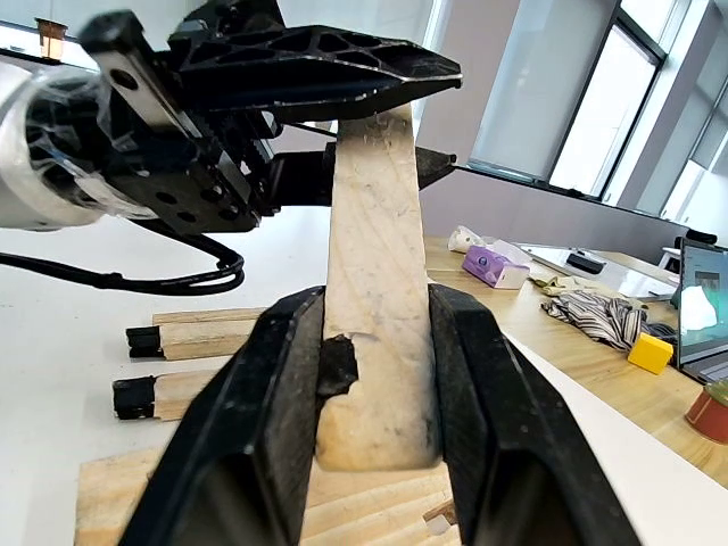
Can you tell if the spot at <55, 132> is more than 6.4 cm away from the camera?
yes
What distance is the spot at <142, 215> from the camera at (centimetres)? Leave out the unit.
17.6
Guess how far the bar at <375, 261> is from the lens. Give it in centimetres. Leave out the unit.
10.2
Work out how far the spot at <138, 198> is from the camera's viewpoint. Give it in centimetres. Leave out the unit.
15.7
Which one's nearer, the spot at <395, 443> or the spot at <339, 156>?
spot at <395, 443>
